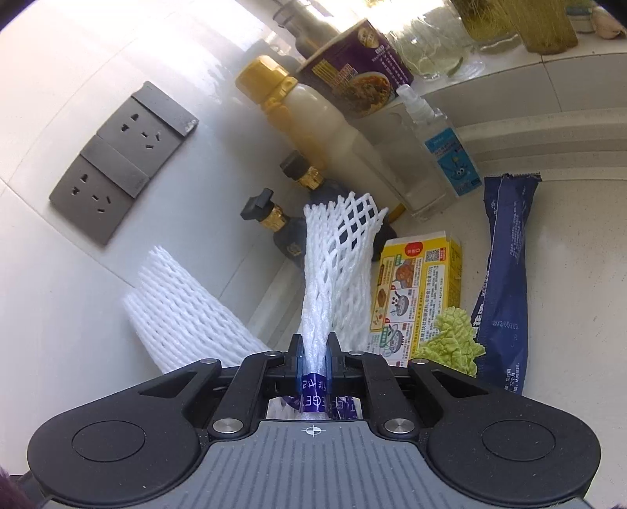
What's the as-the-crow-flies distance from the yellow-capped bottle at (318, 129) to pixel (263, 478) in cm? 29.5
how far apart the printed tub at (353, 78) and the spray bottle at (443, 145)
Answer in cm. 13.5
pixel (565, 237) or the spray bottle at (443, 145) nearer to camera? pixel (565, 237)
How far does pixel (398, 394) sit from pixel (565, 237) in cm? 22.2
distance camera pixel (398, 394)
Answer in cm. 6.7
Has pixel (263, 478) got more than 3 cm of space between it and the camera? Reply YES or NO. YES
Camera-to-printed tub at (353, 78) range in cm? 28.2
